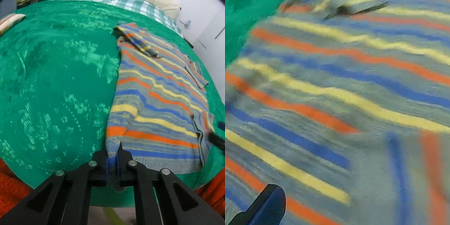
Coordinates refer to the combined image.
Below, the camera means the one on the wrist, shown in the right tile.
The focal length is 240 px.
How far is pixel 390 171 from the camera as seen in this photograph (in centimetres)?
16.2

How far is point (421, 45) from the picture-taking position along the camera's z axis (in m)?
0.23

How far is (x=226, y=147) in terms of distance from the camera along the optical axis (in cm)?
21.3

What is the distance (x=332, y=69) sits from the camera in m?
0.23

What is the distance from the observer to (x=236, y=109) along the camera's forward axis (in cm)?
23.4

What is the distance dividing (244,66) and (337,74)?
0.390ft

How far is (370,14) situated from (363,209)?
223 millimetres

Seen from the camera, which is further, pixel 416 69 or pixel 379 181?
pixel 416 69

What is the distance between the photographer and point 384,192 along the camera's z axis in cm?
15.5

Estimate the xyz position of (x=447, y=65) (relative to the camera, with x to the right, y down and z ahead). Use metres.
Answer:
(0.104, -0.046, 0.210)

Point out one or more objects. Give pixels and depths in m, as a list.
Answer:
- sweater (401,84): 0.209 m

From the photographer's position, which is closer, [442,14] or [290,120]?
[290,120]

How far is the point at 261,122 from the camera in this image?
21.9 cm

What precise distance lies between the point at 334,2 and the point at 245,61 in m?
0.13

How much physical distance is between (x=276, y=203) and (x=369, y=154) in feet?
0.29

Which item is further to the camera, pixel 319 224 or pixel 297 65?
pixel 297 65

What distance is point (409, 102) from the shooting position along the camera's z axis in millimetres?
198

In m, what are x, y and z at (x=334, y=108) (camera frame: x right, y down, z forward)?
(-0.002, -0.004, 0.209)
